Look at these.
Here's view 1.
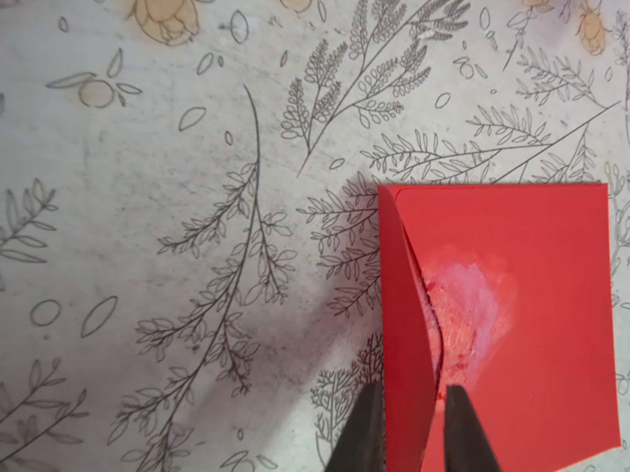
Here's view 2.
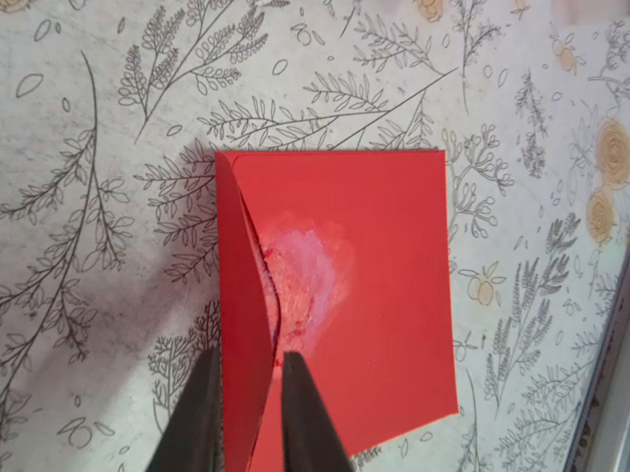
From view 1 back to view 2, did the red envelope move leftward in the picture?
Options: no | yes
yes

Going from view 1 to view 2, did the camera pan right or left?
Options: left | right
right

